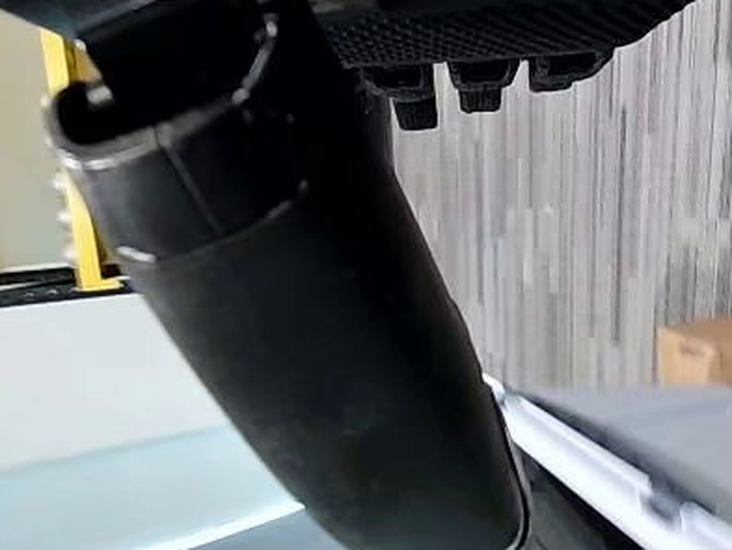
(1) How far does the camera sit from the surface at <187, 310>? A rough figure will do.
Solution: The camera is 70 millimeters from the surface at <187, 310>.
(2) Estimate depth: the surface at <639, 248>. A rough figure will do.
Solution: Approximately 934 millimeters.
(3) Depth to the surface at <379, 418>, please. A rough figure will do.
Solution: The depth is 77 millimeters.
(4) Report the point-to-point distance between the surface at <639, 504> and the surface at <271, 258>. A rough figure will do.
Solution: Approximately 351 millimeters.
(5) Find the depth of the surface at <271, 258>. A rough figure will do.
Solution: The surface at <271, 258> sits about 65 millimeters away.
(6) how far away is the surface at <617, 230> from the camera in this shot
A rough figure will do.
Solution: It's about 982 millimeters away.
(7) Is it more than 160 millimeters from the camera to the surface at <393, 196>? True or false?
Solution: False.
